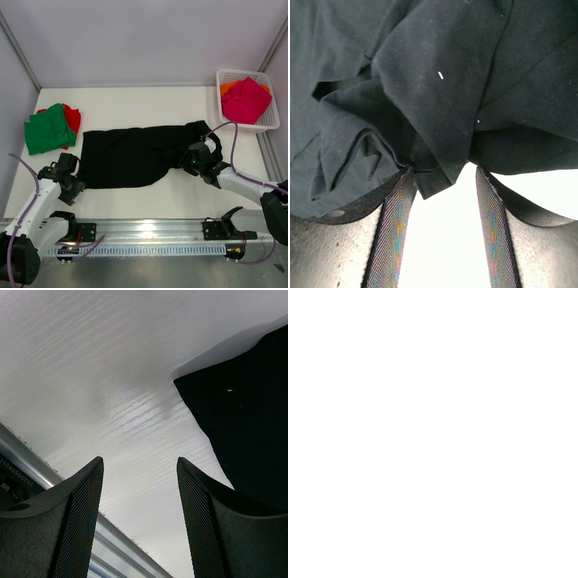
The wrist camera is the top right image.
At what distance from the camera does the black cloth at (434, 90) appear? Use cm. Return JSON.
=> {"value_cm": 12.1}
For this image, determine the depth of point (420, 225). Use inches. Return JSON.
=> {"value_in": 8.5}
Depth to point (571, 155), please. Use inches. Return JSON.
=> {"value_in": 4.5}
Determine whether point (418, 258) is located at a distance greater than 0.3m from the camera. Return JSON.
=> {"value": false}
